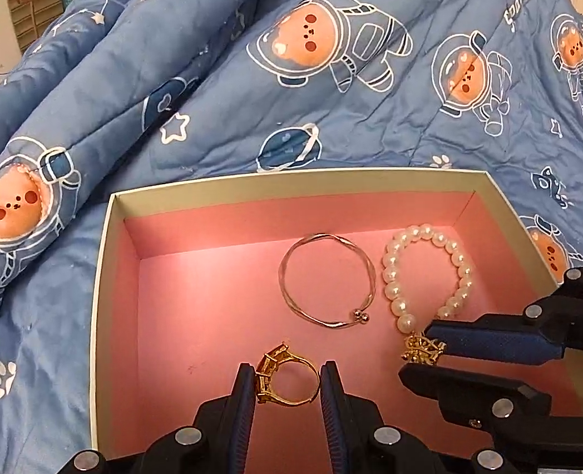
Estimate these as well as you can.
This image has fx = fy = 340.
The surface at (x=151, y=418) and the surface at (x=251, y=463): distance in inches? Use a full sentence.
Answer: The Euclidean distance from the surface at (x=151, y=418) to the surface at (x=251, y=463) measures 1.8in.
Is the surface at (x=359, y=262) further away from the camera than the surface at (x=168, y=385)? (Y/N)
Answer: Y
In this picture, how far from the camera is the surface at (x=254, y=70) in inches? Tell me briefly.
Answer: Measured from the camera, the surface at (x=254, y=70) is 7.7in away.
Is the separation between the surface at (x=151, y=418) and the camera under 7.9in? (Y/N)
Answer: Y
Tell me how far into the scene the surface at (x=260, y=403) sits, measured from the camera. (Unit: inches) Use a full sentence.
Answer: The image puts the surface at (x=260, y=403) at a depth of 5.1in.
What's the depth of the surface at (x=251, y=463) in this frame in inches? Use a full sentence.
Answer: The range from the camera to the surface at (x=251, y=463) is 4.5in.
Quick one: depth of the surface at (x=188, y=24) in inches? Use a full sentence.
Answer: Relative to the camera, the surface at (x=188, y=24) sits at a depth of 6.5in.
